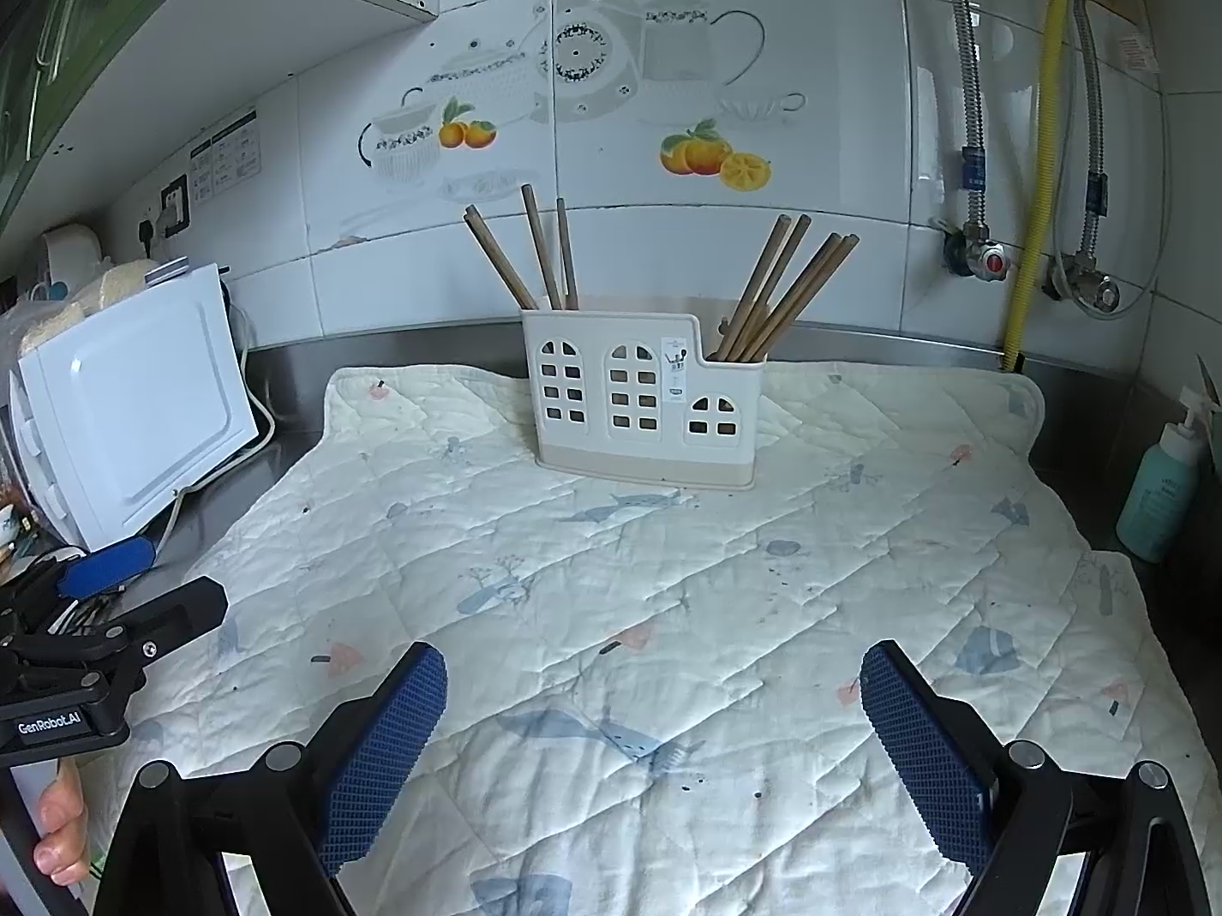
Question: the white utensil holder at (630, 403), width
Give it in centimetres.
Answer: That'd be about 18.6 centimetres.

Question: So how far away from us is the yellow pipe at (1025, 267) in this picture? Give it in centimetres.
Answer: I'd estimate 37.5 centimetres.

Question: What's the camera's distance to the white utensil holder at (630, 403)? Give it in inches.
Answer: That's 16.1 inches.

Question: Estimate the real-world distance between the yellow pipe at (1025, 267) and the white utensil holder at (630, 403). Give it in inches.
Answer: Around 15.9 inches, point to point.

